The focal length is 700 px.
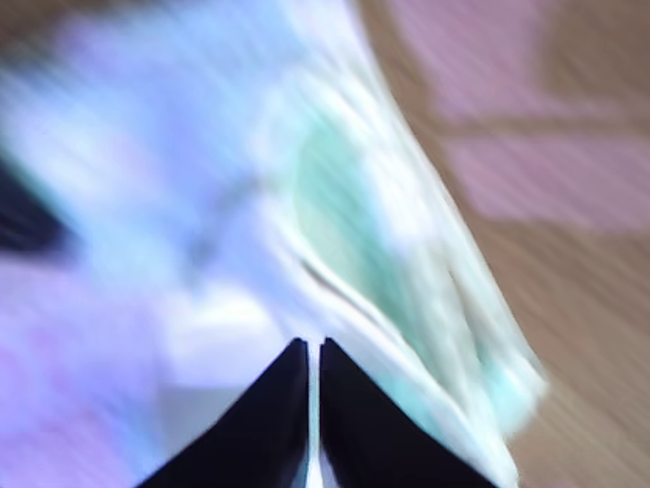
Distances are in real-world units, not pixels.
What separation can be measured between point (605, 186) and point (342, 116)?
6.0 centimetres

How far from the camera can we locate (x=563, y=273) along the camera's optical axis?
0.16 meters

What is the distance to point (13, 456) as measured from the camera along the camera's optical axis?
0.646ft

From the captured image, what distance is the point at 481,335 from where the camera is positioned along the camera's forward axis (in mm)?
165

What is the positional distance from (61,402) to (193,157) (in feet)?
0.26

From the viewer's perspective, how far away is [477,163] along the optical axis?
160mm

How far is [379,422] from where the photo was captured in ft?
0.32

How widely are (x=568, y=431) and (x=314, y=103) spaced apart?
3.75 inches

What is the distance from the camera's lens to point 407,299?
0.16m

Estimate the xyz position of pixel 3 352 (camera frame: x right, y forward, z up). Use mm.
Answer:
(-88, 191, -30)

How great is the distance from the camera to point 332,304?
16.3 cm

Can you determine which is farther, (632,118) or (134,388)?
(134,388)

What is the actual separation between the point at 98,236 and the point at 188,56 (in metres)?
0.05

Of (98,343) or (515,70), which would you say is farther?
(98,343)

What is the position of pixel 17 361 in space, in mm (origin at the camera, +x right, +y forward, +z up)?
(-83, 190, -32)

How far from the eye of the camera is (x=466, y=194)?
0.529 feet

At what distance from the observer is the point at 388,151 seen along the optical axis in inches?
6.27

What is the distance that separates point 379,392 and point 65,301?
0.341 feet

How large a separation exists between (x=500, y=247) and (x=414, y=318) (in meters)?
0.03

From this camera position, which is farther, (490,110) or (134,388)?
(134,388)

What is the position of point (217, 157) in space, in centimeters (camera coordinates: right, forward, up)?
(-2.5, 16.3, 2.0)
